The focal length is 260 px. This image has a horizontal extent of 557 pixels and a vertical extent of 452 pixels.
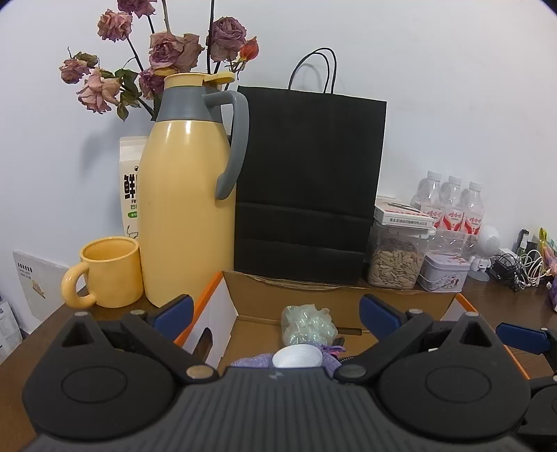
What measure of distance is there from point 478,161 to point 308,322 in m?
0.575

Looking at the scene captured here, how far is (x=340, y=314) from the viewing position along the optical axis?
1.033 ft

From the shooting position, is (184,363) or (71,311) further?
(71,311)

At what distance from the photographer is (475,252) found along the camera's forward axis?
1.683 ft

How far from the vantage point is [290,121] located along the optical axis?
397mm

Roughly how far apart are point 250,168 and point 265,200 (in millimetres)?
60

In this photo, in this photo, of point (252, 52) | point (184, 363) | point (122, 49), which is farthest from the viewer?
point (122, 49)

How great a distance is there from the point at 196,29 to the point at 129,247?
48.4cm

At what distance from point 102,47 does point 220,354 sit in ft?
2.495

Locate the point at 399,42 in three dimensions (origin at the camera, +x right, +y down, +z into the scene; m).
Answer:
(0.270, -0.420, 0.414)

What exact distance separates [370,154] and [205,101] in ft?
0.865

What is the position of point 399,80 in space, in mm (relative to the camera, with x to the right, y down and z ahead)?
(262, -326, 445)

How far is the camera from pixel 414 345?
2.86 inches

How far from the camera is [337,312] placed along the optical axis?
31.4 cm

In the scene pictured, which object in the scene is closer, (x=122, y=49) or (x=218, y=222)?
(x=218, y=222)

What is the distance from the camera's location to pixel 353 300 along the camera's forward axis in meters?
0.307

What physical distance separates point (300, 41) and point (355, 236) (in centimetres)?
41.5

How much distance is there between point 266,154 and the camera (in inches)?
16.29

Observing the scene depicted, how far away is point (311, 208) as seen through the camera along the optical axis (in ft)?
1.409

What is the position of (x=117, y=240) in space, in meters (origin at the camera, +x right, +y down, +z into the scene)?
(-0.251, 0.012, 0.355)

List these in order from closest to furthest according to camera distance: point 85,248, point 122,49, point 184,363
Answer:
point 184,363 < point 85,248 < point 122,49

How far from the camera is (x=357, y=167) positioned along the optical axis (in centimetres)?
39.9

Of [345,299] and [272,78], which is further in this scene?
[272,78]
